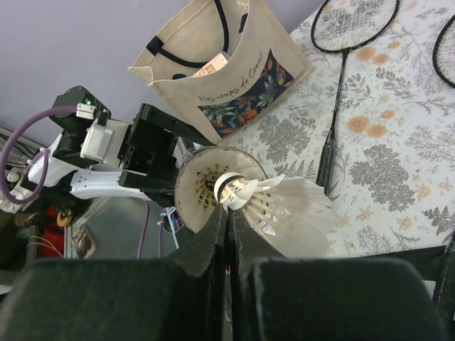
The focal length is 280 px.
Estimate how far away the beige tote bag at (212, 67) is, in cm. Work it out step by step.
Real size ≈ 28.4 cm
Endpoints: (168, 104), (274, 17)
Size in the image = √((274 - 168)² + (104 - 17)²) = 137 px
Distance = focal length × real size / size in the image = 280 × 28.4 / 137 = 58.0 cm
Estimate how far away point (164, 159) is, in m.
0.430
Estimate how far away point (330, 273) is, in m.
0.032
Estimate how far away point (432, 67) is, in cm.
51.3
